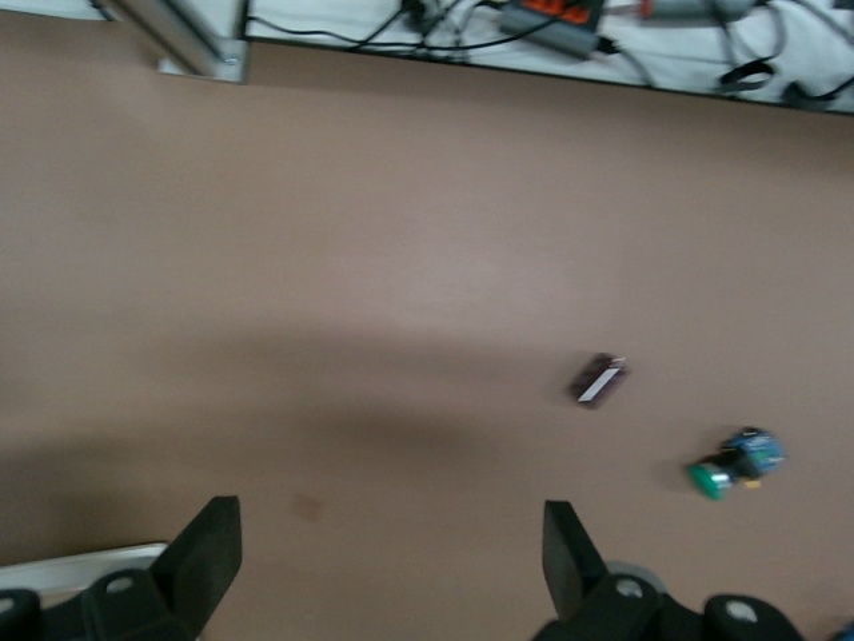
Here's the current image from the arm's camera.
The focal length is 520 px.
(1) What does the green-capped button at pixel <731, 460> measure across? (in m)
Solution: I'd put it at 0.047 meters.
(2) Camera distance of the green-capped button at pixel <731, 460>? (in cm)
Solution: Somewhere near 48.6 centimeters.
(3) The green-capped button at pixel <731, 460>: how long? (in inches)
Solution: close to 3.4 inches
